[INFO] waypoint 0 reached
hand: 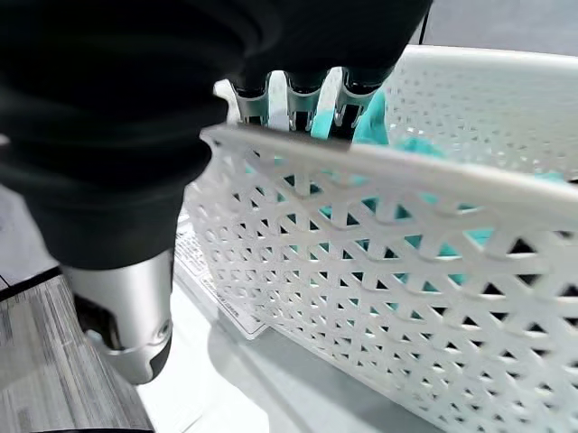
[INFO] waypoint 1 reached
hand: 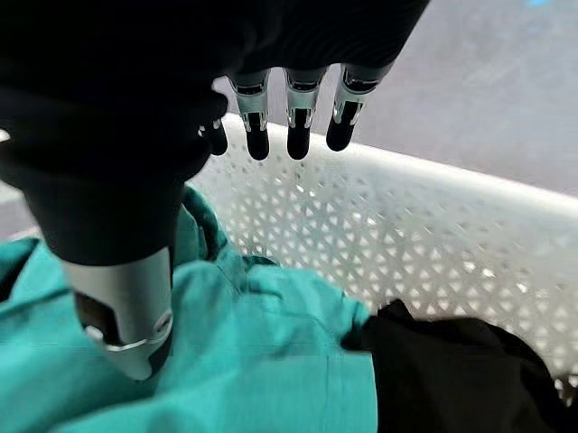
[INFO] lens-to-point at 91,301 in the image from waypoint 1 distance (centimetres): 6.2
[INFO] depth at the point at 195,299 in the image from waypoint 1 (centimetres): 13.0
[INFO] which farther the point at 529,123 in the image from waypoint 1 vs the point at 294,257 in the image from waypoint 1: point at 529,123 in the image from waypoint 1
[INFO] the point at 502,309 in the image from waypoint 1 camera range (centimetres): 18.1
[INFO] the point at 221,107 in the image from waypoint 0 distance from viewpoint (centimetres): 6.1
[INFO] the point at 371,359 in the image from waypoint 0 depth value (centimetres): 13.6
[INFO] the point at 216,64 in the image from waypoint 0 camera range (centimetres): 5.6
